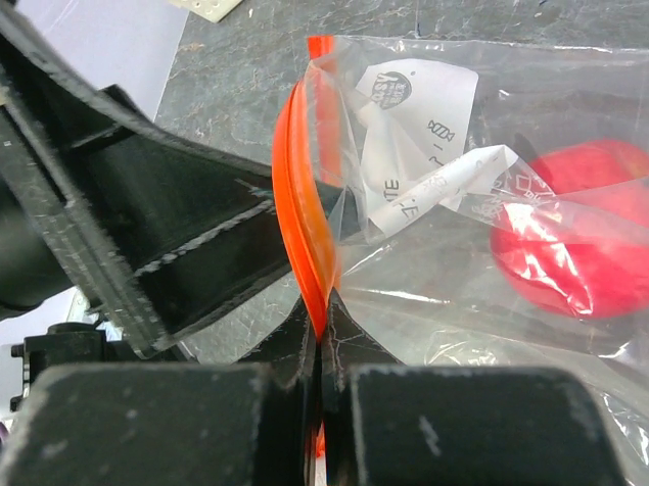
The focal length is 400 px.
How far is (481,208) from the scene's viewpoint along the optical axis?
0.235 meters

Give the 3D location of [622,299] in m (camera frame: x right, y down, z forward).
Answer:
(0.141, 0.027, 0.186)

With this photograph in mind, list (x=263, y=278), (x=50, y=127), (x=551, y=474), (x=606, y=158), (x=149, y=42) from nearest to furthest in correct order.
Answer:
(x=551, y=474), (x=50, y=127), (x=263, y=278), (x=606, y=158), (x=149, y=42)

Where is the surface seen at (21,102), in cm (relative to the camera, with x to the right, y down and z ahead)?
(-7.4, -3.4, 9.7)

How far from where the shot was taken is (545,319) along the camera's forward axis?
0.219 meters

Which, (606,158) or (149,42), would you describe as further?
(149,42)

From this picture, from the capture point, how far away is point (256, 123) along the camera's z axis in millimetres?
420

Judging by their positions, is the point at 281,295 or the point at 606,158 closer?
the point at 606,158

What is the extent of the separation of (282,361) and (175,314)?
0.056 meters

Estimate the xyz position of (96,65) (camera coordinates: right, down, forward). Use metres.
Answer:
(-0.321, -0.250, 0.558)

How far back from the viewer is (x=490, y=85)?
0.852 ft

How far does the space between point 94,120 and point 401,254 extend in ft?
0.656

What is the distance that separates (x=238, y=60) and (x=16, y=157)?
39.8 centimetres

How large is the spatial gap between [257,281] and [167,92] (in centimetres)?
52.2

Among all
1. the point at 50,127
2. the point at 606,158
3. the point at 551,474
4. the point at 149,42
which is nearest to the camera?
the point at 551,474

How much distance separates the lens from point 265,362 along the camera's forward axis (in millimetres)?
80

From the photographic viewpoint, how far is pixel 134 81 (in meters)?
0.596

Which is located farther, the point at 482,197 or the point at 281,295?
the point at 281,295

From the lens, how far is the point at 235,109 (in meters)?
0.446

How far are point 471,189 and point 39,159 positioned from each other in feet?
0.687

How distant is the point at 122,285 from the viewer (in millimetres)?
110

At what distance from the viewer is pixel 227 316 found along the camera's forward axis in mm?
419

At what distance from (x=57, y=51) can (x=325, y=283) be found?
60.5 centimetres
